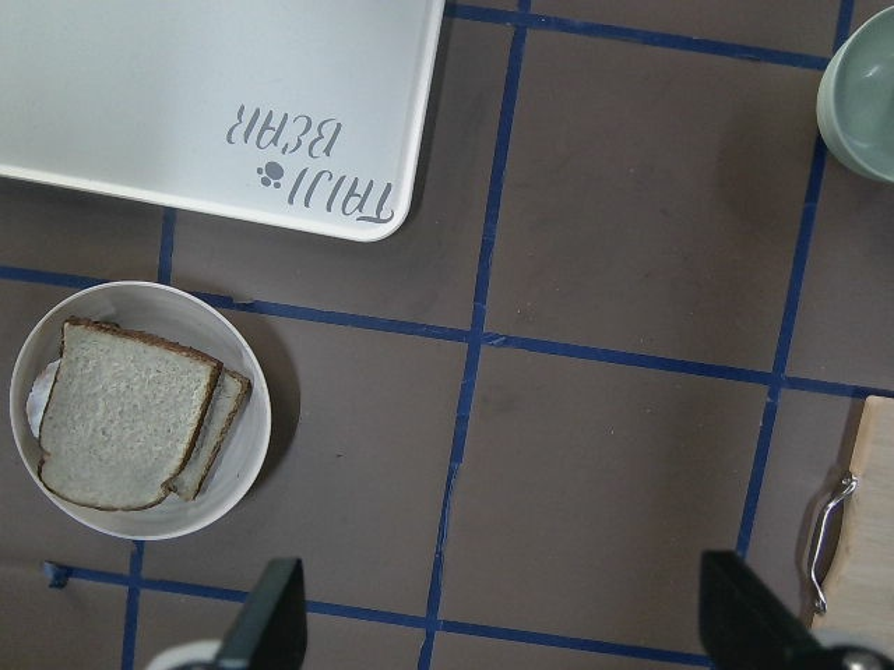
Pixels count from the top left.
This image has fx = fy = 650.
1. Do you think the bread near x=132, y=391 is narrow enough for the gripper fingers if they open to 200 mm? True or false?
true
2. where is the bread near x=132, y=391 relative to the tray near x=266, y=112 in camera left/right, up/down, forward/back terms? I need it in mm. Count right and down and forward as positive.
-96, 209, -10
